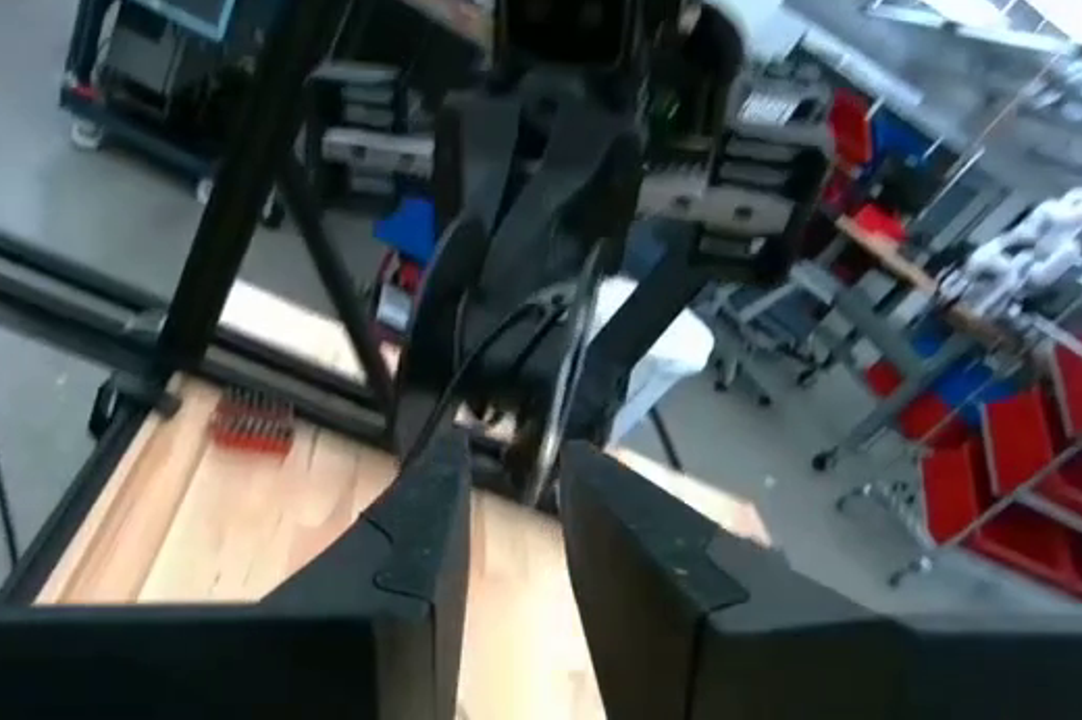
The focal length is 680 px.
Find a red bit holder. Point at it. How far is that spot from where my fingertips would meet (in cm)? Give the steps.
Where the fingertips would meet: pixel (520, 463), depth ~ 10.9 cm
Red bit holder: pixel (250, 427), depth ~ 57.1 cm
Ahead = object depth - fingertip depth = 57.1 - 10.9 = 46.2 cm
Right of the fingertips ~ -18.4 cm
Down from the fingertips ~ 4.8 cm
Total distance = sqrt(ahead**2 + right**2 + down**2) = sqrt(46.2**2 + (-18.4)**2 + 4.8**2) = 50.0 cm
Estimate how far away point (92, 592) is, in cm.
41.3
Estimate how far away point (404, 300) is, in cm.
227.0
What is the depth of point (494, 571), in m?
0.599
